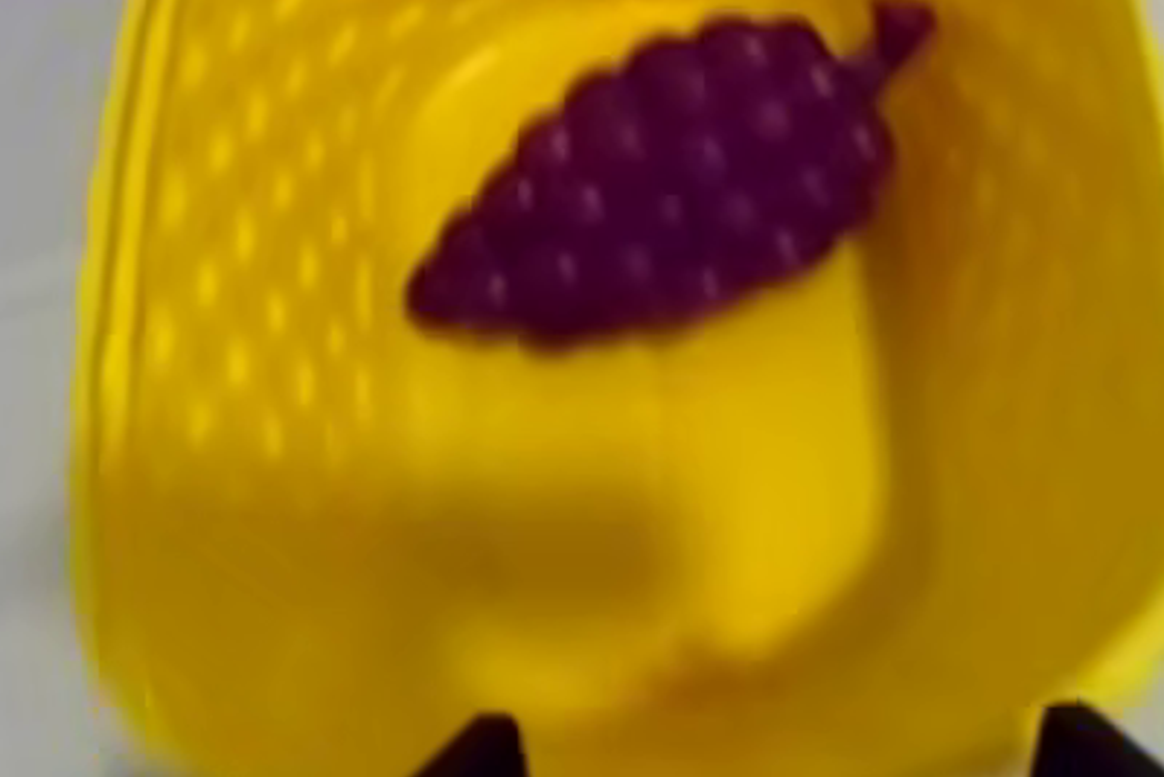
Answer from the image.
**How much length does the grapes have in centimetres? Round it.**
about 13 centimeters

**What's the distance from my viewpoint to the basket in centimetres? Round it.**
about 19 centimeters

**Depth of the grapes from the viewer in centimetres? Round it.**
about 23 centimeters

